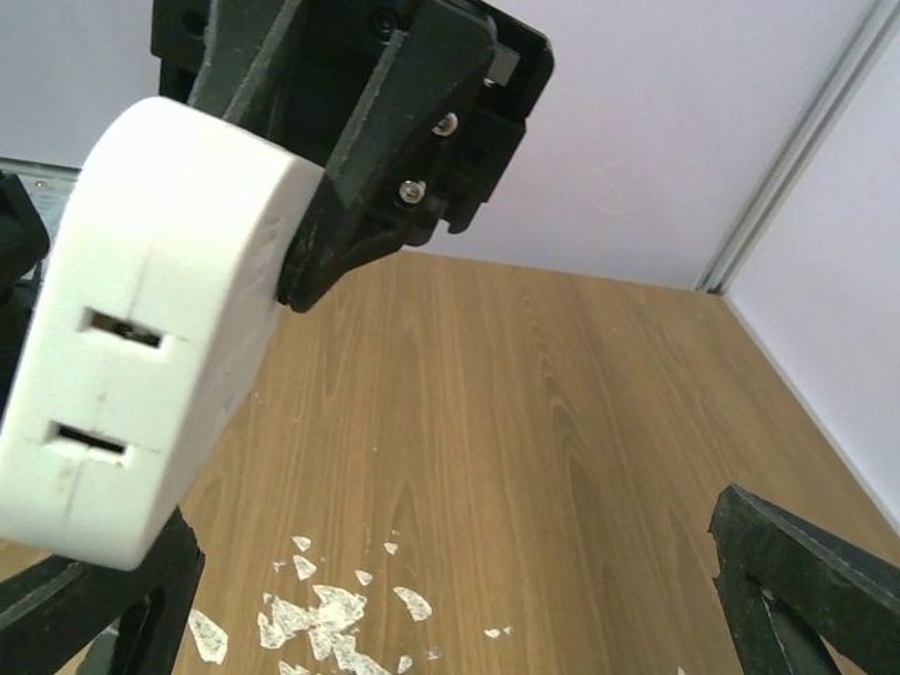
Aiming the tool tip at the white power strip at (158, 312) without moving forward requires 29 mm left and 50 mm up.
The camera sees the white power strip at (158, 312) at a depth of 54 mm.
